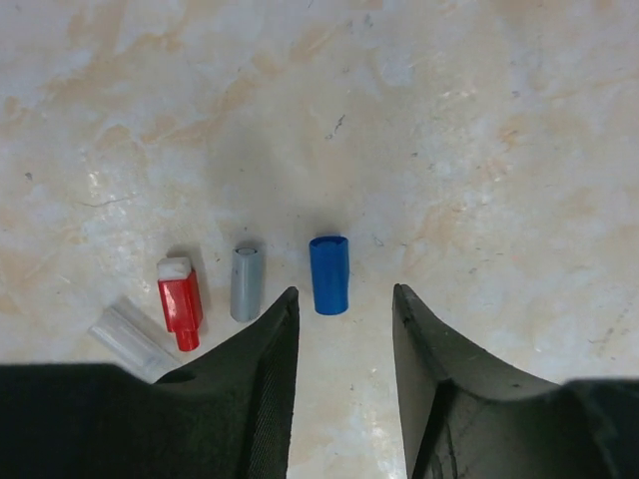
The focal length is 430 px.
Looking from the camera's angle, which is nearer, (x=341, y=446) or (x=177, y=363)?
(x=177, y=363)

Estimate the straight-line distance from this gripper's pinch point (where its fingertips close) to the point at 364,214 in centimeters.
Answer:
4.7

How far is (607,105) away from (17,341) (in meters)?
0.27

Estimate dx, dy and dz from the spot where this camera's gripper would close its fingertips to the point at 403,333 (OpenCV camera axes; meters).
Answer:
(0.012, 0.006, -0.035)

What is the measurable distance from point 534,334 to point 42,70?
0.780 ft

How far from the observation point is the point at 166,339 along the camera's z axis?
19.7 centimetres

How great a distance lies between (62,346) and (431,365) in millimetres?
179

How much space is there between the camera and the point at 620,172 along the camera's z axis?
0.598 ft

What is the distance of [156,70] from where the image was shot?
164 mm

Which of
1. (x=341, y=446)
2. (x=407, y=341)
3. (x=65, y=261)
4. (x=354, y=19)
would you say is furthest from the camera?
(x=341, y=446)

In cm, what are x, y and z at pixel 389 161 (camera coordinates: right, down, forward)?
(2.9, -3.2, 17.7)

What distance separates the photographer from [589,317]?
20.4 centimetres

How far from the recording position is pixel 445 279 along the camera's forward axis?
19.5cm

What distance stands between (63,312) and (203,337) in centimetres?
5.9

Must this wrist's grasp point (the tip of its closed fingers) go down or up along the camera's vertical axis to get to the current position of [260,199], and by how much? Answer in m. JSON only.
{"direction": "up", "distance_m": 0.036}

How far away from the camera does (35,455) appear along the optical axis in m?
0.03

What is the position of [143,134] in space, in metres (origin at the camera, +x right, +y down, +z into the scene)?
(-0.067, -0.041, 0.170)

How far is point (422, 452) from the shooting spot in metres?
0.09

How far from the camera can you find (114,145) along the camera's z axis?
17.1cm

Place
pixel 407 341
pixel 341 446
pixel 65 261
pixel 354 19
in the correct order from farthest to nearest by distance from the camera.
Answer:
pixel 341 446
pixel 65 261
pixel 354 19
pixel 407 341

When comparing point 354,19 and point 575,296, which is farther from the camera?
point 575,296

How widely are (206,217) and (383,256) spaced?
77 millimetres

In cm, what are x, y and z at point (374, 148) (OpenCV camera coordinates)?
(2.3, -3.7, 17.5)

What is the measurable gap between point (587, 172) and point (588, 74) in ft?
0.14

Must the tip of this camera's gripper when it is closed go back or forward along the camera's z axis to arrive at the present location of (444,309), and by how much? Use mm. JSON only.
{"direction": "forward", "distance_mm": 51}

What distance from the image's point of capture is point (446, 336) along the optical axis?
0.10 meters

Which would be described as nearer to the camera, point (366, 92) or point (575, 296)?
point (366, 92)
